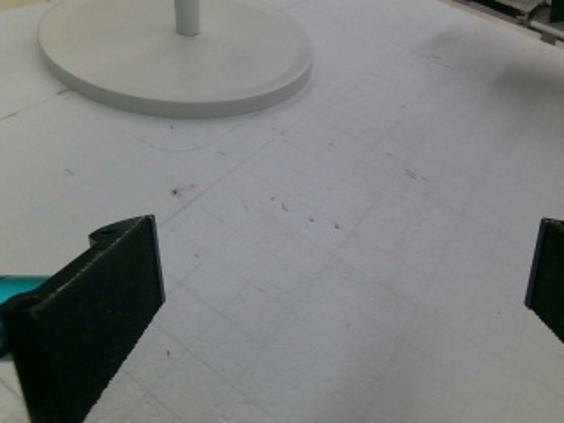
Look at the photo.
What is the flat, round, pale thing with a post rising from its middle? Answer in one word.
Stand

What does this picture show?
Two black gripper fingers are held open over a white, marked surface, with a round pale base and post standing at the back.

Let me know the depth of the spot at [408, 166]. (Unit: metres) Just the number.
0.257

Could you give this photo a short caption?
Open gripper above a scuffed white surface

Compute the depth of the spot at [362, 191] in camera coordinates. (Unit: metres) Just the number.
0.235

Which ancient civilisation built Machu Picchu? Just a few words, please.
The Inca civilisation

what is distance between the spot at [161, 136] and the stand located at [175, 55]
(Unit: metres) Just the number.
0.087

